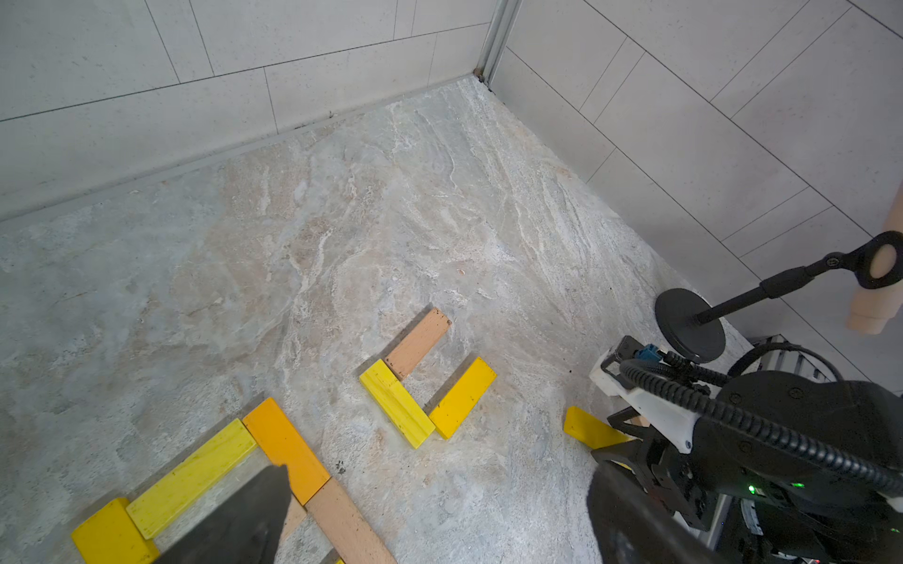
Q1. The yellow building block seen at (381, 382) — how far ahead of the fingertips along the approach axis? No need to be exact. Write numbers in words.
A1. eight inches

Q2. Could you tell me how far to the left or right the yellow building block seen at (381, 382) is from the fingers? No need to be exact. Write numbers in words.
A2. two inches to the left

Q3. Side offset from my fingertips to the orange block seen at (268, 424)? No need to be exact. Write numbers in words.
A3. six inches to the left

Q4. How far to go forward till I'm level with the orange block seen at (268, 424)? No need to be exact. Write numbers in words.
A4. six inches

